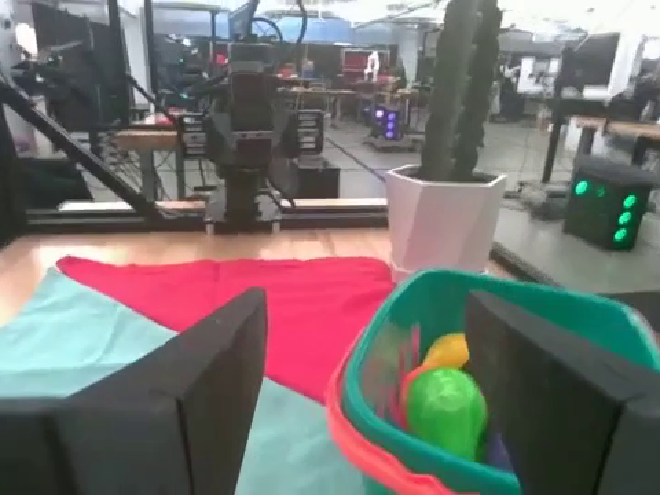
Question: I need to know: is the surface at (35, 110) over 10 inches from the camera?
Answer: Yes.

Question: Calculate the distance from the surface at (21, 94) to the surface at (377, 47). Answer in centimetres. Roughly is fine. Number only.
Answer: 458

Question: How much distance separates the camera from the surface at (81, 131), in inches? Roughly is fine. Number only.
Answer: 78

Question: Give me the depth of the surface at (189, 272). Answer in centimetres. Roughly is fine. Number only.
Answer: 57

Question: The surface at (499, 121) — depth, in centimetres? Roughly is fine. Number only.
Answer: 466

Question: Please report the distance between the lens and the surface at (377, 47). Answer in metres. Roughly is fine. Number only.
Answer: 4.69

